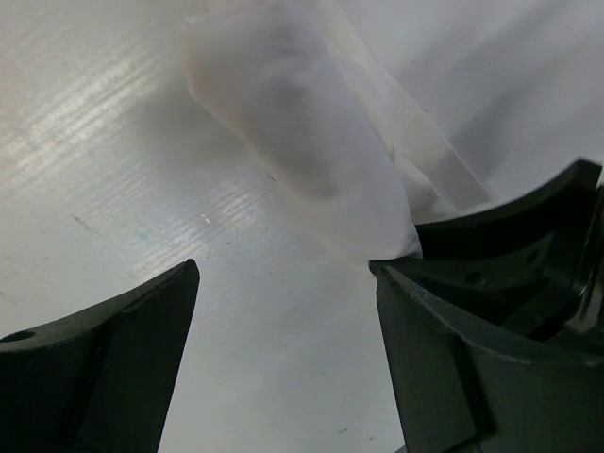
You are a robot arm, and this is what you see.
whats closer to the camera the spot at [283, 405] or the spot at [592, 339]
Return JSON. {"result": "spot at [592, 339]"}
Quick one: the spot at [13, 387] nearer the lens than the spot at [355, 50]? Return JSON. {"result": true}
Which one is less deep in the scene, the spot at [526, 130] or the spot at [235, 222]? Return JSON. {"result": "spot at [235, 222]"}
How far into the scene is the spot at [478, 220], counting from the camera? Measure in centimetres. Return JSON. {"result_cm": 21.0}
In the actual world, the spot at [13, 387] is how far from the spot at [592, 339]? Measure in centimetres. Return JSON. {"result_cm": 17.1}
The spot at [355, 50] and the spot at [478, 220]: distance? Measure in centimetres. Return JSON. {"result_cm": 12.4}
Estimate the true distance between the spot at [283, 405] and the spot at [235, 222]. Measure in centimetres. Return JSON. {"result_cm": 18.0}
